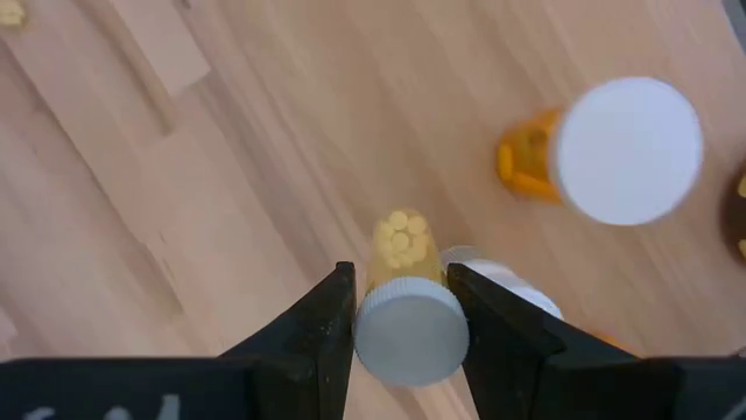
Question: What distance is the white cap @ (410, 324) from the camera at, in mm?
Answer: 83 millimetres

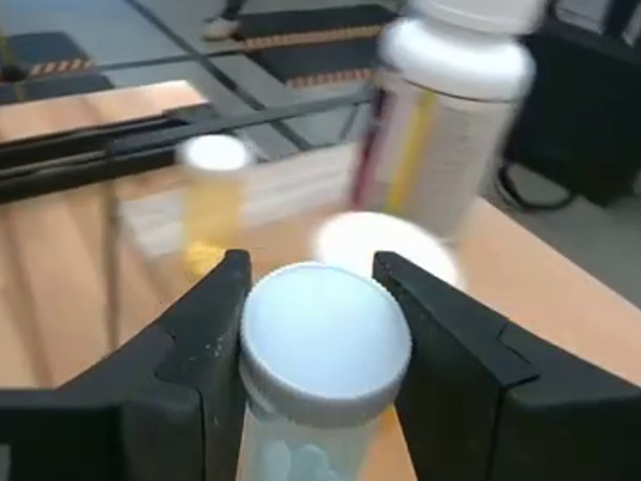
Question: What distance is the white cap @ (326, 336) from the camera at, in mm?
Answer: 82 millimetres

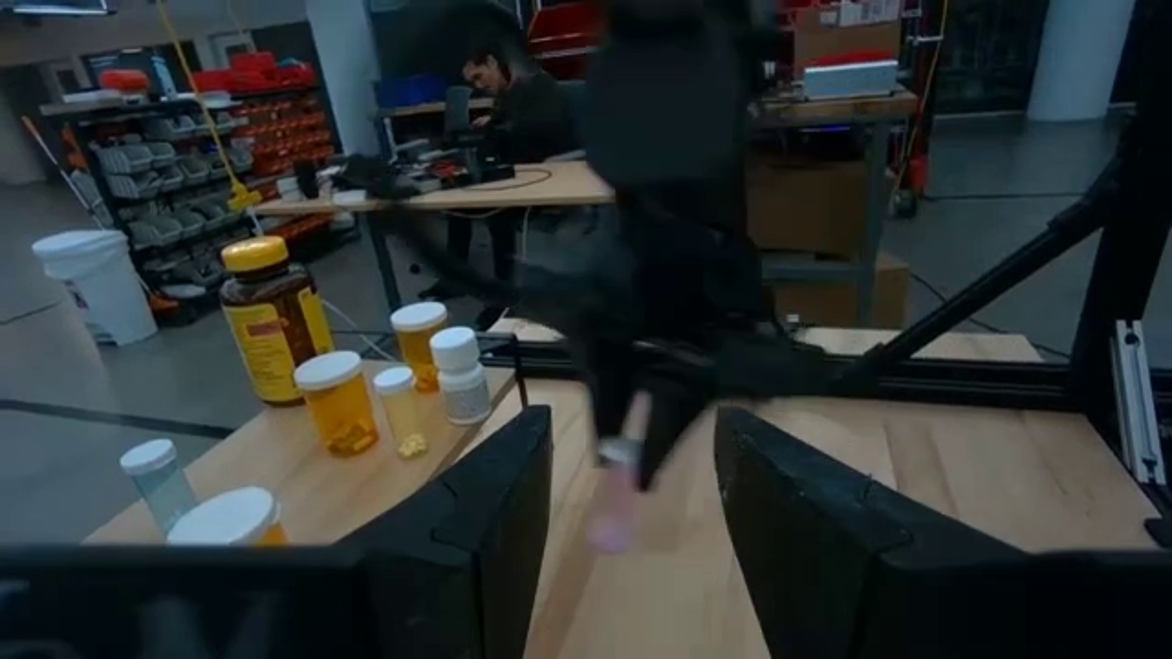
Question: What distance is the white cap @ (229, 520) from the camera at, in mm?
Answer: 274 millimetres

